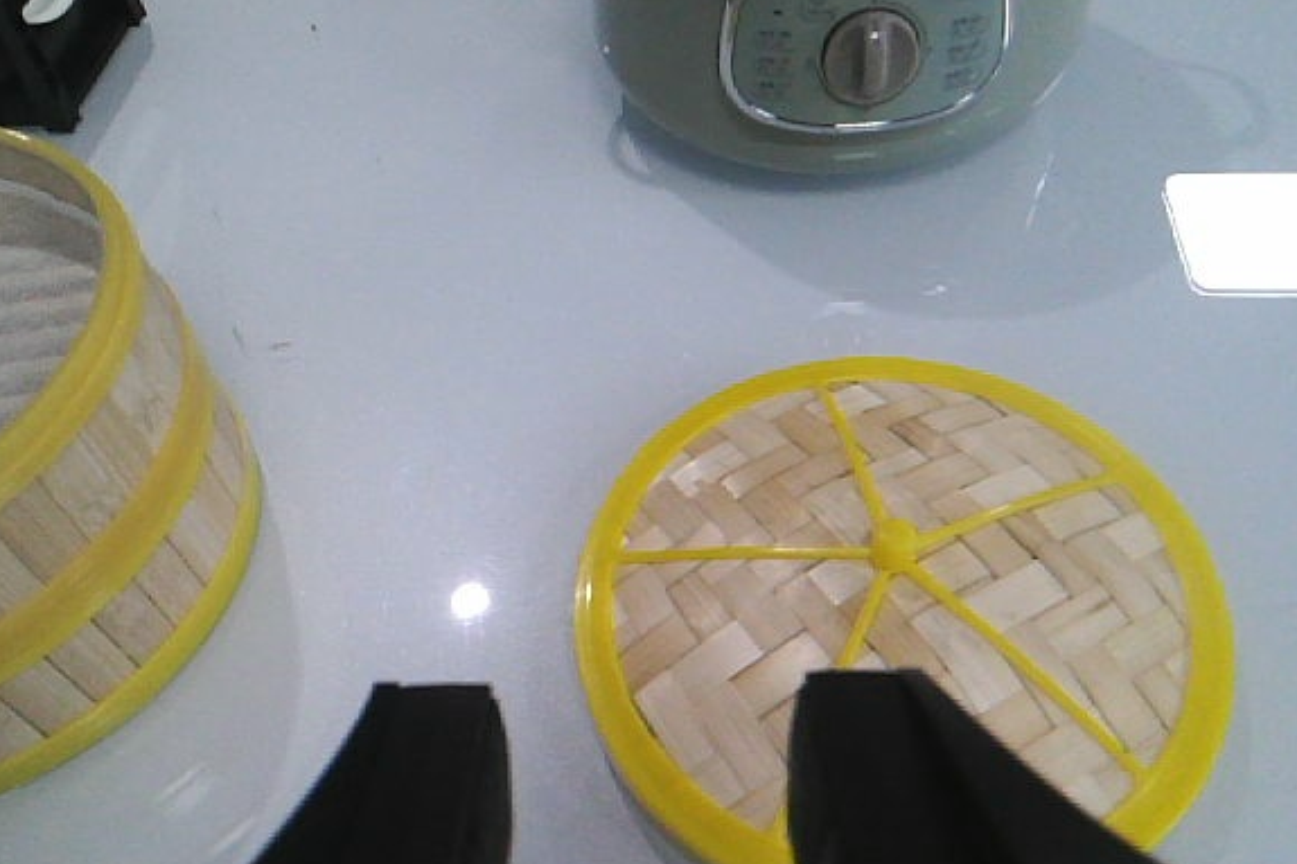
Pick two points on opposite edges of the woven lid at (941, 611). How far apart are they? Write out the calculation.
Actual size ~ 21.7 cm
Edge pixels: (582, 673), (1211, 565)
Size in the image = sqrt((1211 - 582)**2 + (673 - 565)**2) = 638 px
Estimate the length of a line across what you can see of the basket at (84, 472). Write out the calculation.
Actual size ~ 20.1 cm
Edge pixels: (83, 168), (83, 750)
Size in the image = 750 - 168 = 582 px
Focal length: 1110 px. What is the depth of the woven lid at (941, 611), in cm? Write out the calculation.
Depth = focal length * actual size / size in the image = 1110 * 21.7 / 638 = 37.8 cm
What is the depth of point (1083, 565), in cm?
37.2
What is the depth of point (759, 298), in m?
0.502
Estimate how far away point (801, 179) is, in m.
0.549
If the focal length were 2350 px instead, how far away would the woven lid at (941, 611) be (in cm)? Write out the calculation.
Depth = focal length * actual size / size in the image = 2350 * 21.7 / 638 = 79.9 cm
